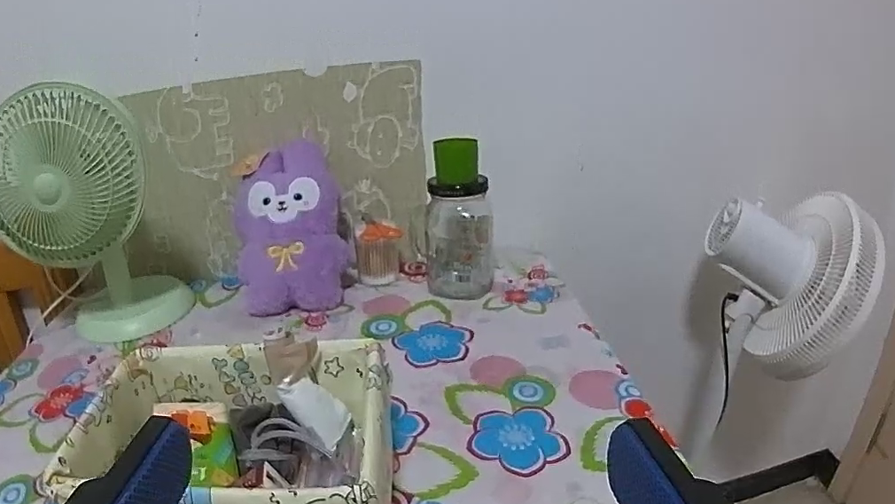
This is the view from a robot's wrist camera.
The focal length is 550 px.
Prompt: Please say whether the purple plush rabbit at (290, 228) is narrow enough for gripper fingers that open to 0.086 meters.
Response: no

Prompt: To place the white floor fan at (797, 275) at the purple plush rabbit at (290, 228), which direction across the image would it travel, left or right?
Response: left

